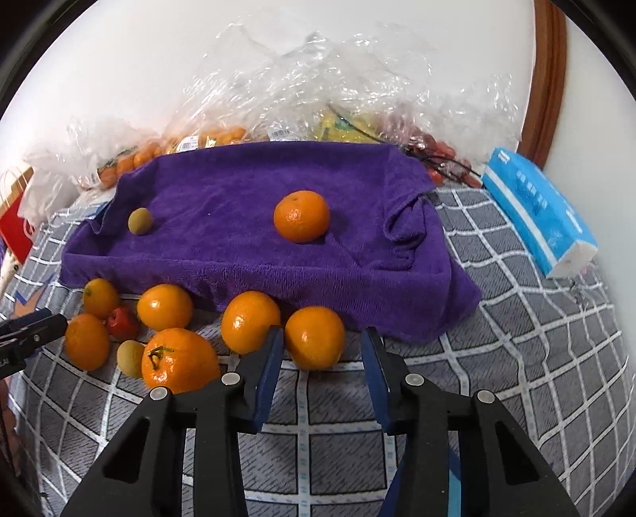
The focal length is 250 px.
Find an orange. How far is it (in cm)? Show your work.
Location: (314, 337)
Endpoints: (313, 306), (317, 370)
Apparent size = √((317 − 313)² + (370 − 306)²) = 64 px
Actual size ≈ 3.1 cm
Depth = focal length × actual size / apparent size = 250 × 3.1 / 64 = 12.1 cm
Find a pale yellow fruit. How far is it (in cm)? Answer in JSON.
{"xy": [130, 358], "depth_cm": 10.5}
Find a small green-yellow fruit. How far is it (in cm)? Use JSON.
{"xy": [140, 221], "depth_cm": 18.8}
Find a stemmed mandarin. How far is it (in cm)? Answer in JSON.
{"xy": [179, 360], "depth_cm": 9.2}
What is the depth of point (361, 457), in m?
0.091
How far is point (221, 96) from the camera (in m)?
0.287
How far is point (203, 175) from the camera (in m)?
0.269
